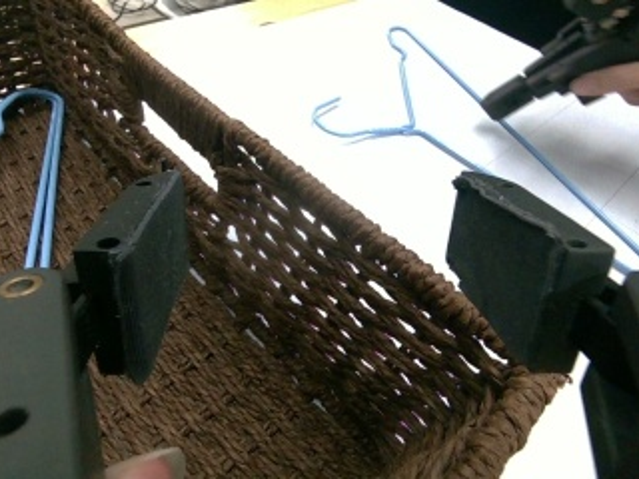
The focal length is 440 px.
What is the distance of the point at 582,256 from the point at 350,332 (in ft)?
0.357

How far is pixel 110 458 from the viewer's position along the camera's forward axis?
7.36 inches

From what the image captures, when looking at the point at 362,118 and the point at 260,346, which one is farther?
the point at 362,118

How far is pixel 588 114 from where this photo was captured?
0.486 meters

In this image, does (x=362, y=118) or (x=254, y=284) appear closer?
(x=254, y=284)

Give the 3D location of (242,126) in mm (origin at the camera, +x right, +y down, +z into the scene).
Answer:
(-33, -48, 181)

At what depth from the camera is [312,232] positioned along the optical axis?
17.3 centimetres

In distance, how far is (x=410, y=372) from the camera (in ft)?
0.528

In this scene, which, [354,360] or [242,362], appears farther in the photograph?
[242,362]

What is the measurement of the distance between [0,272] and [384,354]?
217mm

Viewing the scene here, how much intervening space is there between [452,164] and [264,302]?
24.4cm

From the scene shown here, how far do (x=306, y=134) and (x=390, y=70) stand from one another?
0.536 ft

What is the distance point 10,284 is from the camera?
0.071 meters

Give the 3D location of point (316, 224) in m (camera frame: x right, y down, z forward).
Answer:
(-0.001, -0.006, 0.169)

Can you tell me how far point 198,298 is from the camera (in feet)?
0.811

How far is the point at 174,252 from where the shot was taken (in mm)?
100

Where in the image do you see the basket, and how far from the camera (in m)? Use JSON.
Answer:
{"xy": [338, 270], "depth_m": 0.169}

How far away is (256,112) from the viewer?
38.3cm
